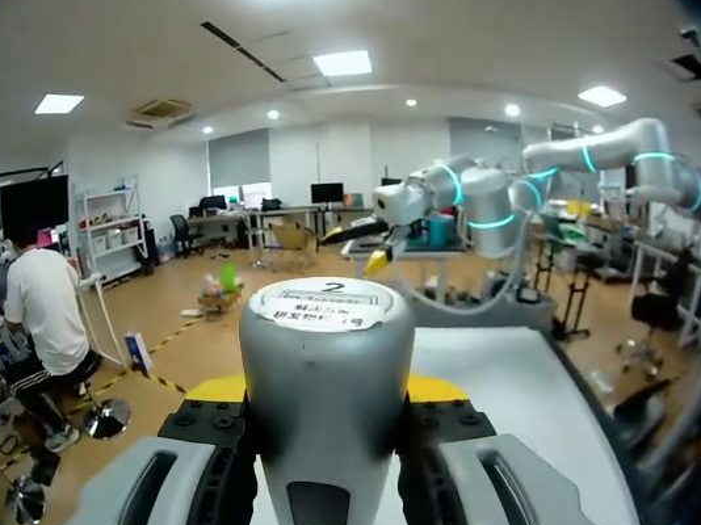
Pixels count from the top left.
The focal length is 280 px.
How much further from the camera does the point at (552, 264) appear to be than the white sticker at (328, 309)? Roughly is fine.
2.2 meters

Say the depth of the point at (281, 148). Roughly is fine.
5.1 meters

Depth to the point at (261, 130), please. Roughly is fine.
5.0 meters

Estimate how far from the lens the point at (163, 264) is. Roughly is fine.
4.3 meters

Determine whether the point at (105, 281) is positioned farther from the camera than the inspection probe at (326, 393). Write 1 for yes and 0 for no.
1

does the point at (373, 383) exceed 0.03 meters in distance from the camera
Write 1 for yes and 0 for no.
1

